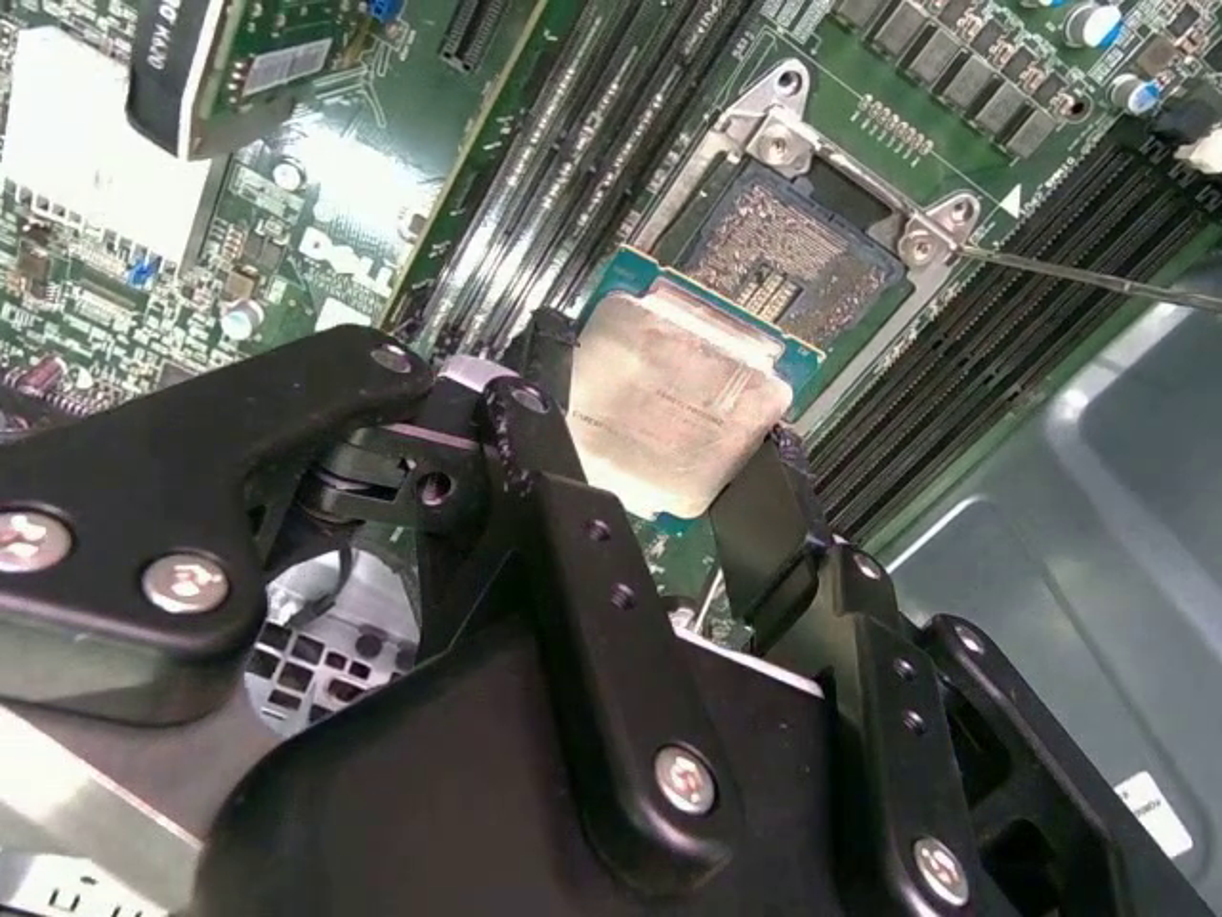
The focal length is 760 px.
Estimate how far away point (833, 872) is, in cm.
7.0
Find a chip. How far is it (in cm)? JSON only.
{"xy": [678, 409], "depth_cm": 14.5}
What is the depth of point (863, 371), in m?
0.217
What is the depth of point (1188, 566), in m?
0.169
